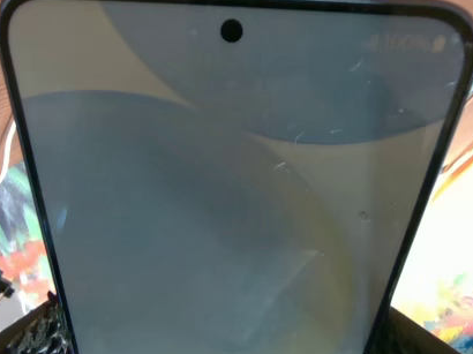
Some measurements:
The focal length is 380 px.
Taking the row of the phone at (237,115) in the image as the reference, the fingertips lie below it.
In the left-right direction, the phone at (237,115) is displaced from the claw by 0.3 centimeters to the right.
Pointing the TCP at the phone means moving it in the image up.
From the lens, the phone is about 6.7 centimeters away.
